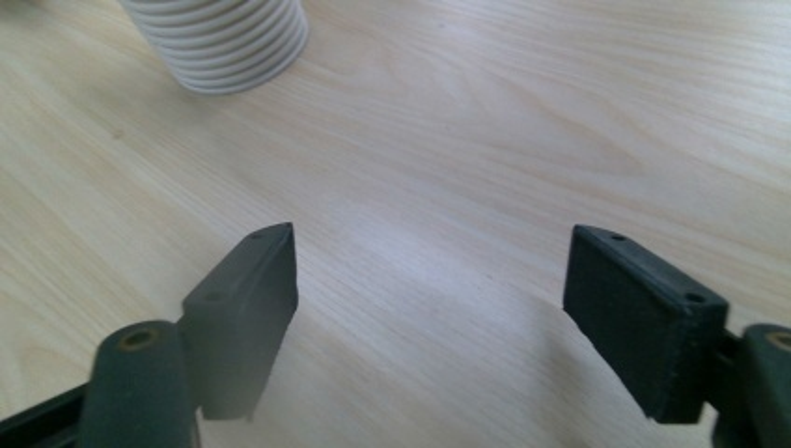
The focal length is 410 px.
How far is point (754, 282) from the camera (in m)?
0.116
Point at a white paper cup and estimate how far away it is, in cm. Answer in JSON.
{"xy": [226, 42], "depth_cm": 17.3}
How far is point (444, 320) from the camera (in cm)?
12.5
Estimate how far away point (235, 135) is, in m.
0.178
